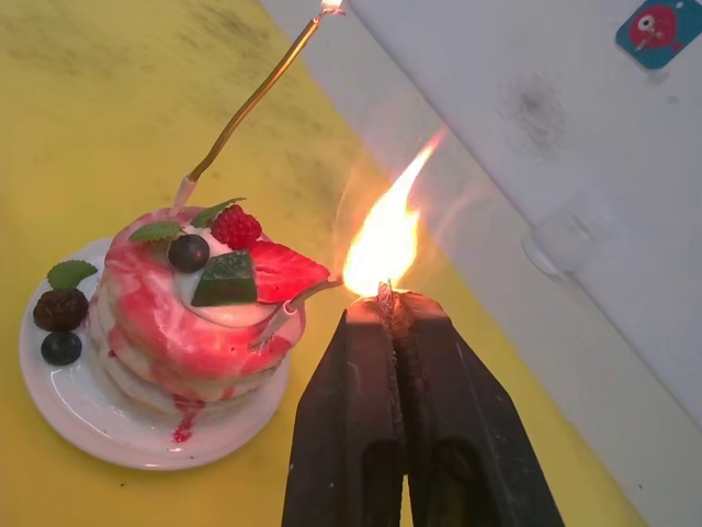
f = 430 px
less depth (the point at (400,44) vs the bent candle at pixel (302,298)) - The bent candle at pixel (302,298).
the burning match at pixel (385,291) z distance from camera - 9.7cm.
the bent candle at pixel (302,298) / the burning match at pixel (385,291) distance - 7.8cm.
the point at (609,76) range from camera - 52.1cm.
sensor-to-point at (299,208) distance - 32.7cm.
the point at (20,113) depth - 24.1cm.
